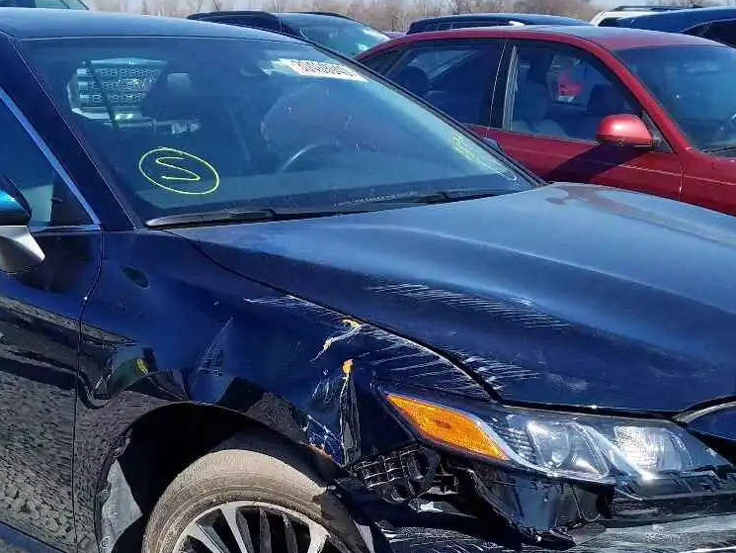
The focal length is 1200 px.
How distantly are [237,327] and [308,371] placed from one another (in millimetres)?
221

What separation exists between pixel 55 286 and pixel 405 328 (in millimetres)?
925

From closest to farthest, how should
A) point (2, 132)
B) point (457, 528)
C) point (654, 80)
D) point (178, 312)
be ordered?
point (457, 528)
point (178, 312)
point (2, 132)
point (654, 80)

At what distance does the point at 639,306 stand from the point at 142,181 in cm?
123

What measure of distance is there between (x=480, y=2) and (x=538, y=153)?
4539cm

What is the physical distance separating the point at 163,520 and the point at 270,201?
872 millimetres

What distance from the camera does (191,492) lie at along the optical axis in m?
2.62

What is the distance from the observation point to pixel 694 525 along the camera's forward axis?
2.19 meters

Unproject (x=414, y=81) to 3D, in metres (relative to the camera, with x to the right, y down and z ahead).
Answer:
(0.25, -1.08, 6.80)

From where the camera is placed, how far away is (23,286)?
2.90 m

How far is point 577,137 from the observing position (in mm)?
6004

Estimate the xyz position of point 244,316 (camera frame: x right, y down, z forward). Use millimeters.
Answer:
(-262, 84, 2536)

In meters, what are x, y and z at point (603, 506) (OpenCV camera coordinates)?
(0.43, 0.42, 2.19)

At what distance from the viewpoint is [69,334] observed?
2.80 m

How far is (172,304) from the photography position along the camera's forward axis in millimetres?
2647

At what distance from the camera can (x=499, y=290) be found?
257 cm

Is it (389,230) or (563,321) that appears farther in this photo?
(389,230)

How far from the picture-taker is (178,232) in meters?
2.81

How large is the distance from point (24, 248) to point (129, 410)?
0.51 meters

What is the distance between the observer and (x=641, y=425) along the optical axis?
2.24 metres

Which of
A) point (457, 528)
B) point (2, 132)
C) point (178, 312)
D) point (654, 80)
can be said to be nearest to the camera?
point (457, 528)

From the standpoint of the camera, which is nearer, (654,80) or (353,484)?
(353,484)

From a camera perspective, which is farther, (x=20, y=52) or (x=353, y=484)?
(x=20, y=52)
